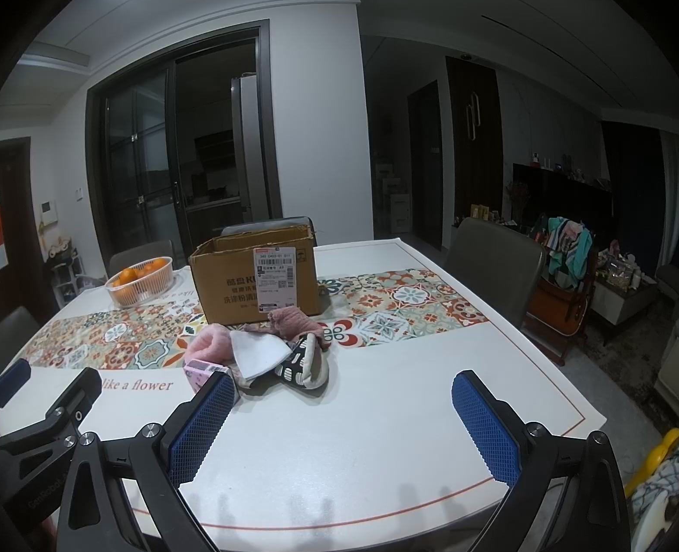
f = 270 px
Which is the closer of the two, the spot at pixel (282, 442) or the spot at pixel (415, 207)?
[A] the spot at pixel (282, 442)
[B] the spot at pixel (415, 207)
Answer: [A] the spot at pixel (282, 442)
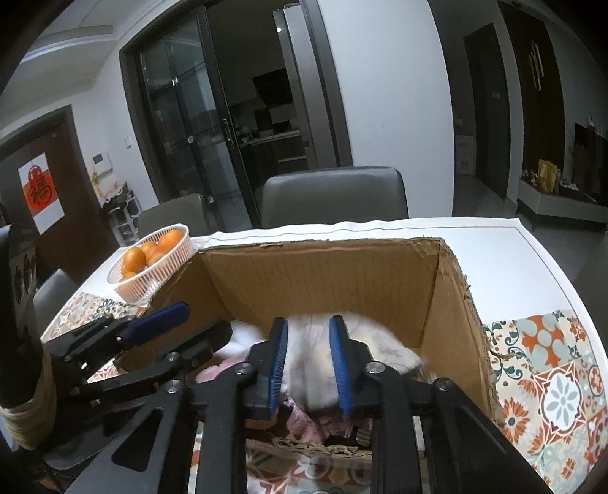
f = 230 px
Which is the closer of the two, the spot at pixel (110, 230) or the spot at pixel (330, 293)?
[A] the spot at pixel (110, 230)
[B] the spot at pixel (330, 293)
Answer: [B] the spot at pixel (330, 293)
